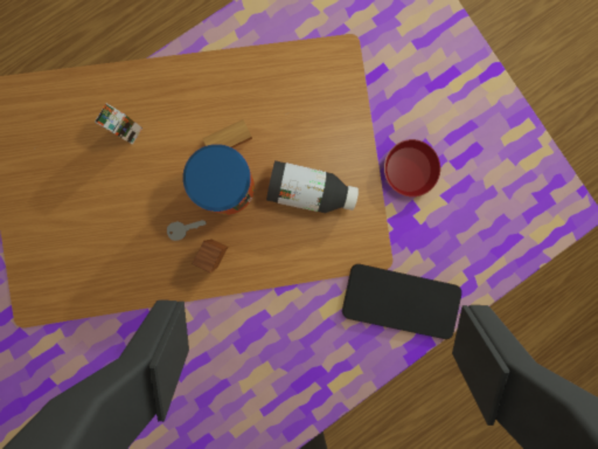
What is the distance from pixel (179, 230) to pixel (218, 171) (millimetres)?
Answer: 141
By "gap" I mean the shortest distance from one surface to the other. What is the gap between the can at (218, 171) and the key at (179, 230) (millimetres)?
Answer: 17
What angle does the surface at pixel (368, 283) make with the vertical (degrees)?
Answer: 90
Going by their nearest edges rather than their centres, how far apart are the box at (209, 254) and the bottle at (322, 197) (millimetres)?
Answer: 80
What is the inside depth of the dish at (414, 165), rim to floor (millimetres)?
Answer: 15
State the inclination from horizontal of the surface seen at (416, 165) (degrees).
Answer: 0
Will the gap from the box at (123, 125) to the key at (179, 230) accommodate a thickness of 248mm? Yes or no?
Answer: no
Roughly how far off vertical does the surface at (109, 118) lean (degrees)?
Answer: 90
